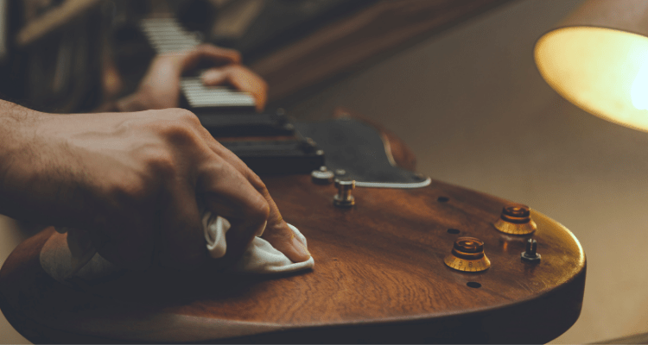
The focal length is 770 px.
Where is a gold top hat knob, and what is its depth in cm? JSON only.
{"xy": [467, 255], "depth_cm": 43.6}
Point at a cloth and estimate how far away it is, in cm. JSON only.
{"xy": [216, 245], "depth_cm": 40.0}
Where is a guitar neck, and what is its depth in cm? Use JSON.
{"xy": [193, 85], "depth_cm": 83.1}
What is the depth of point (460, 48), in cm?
106.8
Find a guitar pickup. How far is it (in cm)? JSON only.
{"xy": [278, 155], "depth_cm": 58.9}
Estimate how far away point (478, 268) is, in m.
0.436
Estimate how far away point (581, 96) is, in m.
0.533
